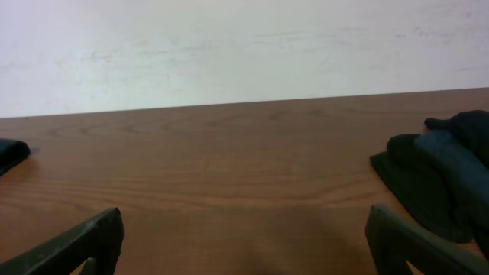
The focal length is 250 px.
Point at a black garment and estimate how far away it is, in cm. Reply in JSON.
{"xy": [406, 167], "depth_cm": 33.7}
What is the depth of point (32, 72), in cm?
60.7
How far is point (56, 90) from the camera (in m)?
0.63
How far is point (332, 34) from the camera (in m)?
0.50
